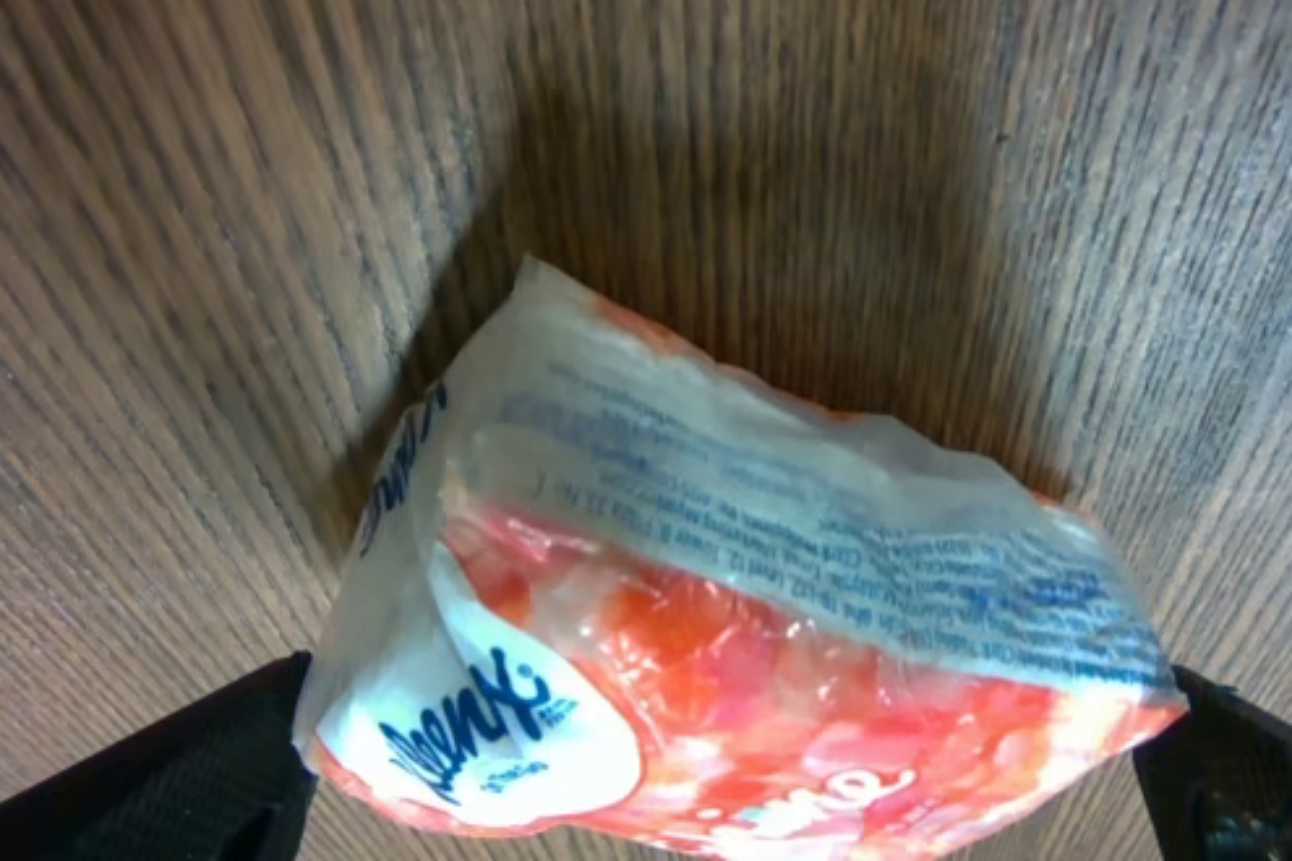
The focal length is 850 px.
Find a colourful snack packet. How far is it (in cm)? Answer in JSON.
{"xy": [729, 635], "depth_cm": 6.8}
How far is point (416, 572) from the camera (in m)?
0.070
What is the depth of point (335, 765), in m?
0.077
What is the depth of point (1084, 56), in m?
0.069
